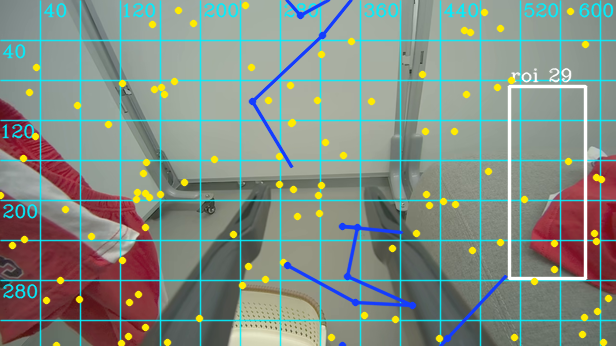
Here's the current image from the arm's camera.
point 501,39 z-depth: 0.623 m
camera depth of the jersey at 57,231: 0.166 m
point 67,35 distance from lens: 0.619 m
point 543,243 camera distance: 0.260 m
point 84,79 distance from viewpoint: 0.667 m
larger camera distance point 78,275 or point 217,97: point 217,97
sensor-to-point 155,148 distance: 0.971 m
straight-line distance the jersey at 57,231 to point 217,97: 0.758 m
